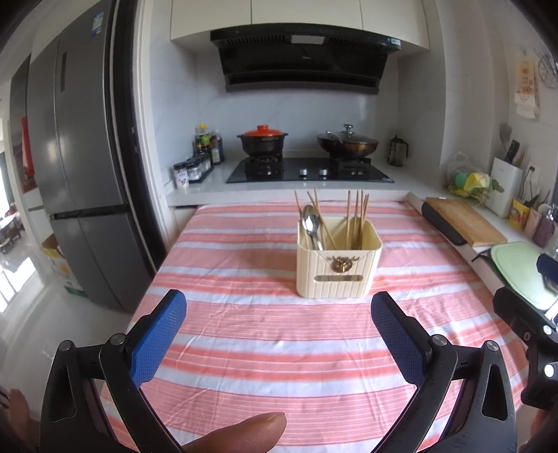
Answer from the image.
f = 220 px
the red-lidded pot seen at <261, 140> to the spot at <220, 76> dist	0.577 meters
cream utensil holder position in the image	<338, 268>
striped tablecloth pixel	<264, 336>
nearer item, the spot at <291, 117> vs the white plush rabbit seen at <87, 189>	not in frame
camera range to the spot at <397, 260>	0.504 meters
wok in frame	yes
